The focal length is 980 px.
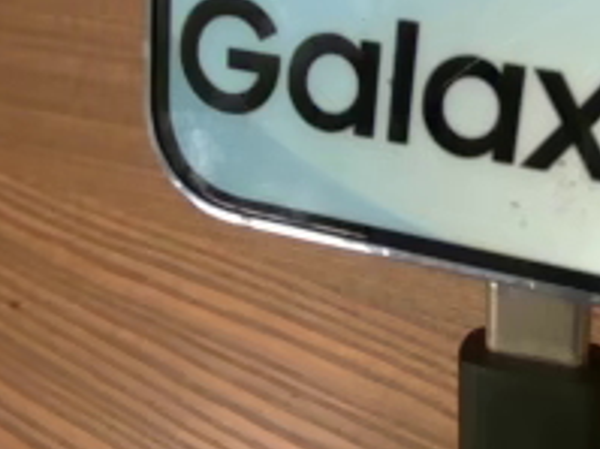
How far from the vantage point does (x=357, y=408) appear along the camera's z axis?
31.8 cm

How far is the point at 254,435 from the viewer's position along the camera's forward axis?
34.4 cm

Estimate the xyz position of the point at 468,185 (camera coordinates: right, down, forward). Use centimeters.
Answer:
(1.2, -0.3, 6.6)

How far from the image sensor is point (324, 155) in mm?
70

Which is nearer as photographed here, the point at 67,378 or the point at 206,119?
the point at 206,119

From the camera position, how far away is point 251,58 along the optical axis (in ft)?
0.234

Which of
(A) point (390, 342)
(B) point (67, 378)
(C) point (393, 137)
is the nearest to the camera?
(C) point (393, 137)

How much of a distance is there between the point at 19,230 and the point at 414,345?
181mm

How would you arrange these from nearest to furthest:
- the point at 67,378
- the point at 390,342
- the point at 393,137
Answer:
the point at 393,137 → the point at 390,342 → the point at 67,378

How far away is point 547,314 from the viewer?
0.244ft

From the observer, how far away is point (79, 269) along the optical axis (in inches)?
15.49

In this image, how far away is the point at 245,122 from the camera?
0.073m

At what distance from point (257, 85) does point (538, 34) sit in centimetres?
2.1

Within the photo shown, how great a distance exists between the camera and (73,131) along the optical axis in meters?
0.393

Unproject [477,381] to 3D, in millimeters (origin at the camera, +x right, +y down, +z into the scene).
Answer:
(14, 13, 77)

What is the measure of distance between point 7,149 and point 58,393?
0.097 m

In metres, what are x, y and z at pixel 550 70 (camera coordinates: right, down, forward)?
(0.016, -0.010, 0.061)

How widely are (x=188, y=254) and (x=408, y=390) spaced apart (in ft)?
0.323

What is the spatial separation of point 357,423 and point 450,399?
3.7 centimetres

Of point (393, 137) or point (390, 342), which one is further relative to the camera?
point (390, 342)

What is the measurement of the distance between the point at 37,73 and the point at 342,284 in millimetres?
158

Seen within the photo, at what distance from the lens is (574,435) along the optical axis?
0.075m
